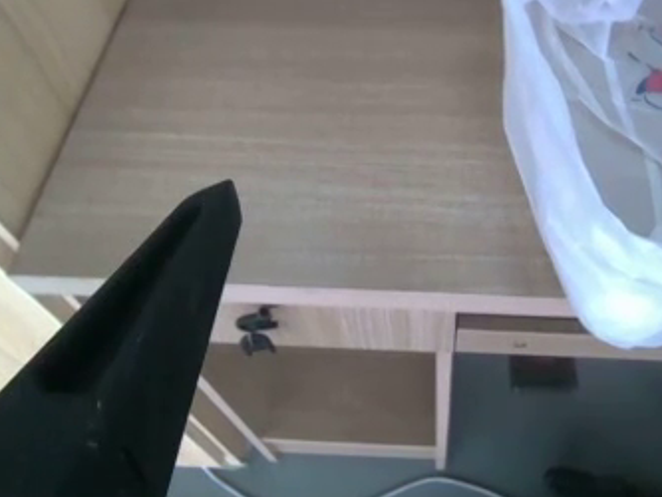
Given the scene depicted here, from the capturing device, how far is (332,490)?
1.022 meters

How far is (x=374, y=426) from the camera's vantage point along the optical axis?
968 mm

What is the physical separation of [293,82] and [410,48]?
104mm

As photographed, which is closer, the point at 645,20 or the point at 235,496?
the point at 645,20

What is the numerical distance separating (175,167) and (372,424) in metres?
0.587

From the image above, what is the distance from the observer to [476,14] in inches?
22.24

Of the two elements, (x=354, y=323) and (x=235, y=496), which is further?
(x=235, y=496)

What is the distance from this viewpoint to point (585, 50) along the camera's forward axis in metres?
0.519

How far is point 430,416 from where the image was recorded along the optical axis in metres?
0.963

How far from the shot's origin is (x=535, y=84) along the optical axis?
0.385 m

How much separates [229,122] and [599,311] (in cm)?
31.3

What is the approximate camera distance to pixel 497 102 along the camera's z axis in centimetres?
51.0

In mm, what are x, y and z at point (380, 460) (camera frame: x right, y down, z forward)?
(79, 329, 1034)

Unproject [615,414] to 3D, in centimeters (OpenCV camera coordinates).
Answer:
(45.7, 26.9, 101.7)

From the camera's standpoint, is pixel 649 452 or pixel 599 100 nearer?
pixel 599 100

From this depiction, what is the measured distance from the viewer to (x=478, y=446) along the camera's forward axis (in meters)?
1.022

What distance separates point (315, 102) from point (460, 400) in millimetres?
688

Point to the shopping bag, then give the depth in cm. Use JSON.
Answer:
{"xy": [637, 116], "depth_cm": 48.2}
